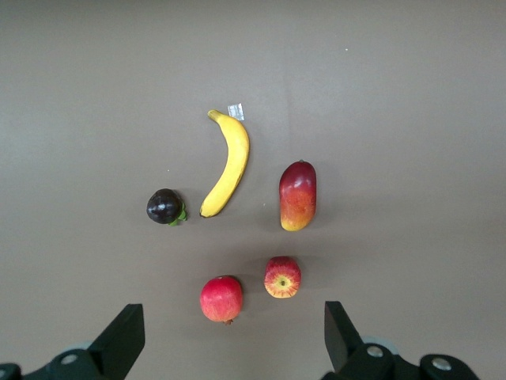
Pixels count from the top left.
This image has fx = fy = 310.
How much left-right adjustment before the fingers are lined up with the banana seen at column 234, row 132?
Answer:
Measured sideways from the fingers, the position of the banana seen at column 234, row 132 is 2.6cm left.
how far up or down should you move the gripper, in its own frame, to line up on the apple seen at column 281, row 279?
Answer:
The gripper's vertical error to the apple seen at column 281, row 279, expressed in its own frame, is 11.3cm down.
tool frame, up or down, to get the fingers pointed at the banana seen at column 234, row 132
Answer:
In the end effector's frame, pointing straight at the banana seen at column 234, row 132 requires the gripper to move up.
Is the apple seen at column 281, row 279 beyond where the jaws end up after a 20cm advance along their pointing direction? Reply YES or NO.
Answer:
YES
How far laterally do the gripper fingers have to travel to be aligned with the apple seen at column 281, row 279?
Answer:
The lateral shift required before the jaws line up with the apple seen at column 281, row 279 is 5.4cm right.
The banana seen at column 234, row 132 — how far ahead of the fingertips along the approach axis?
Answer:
The forward distance from the fingertips along the gripper's axis to the banana seen at column 234, row 132 is 36.8cm.
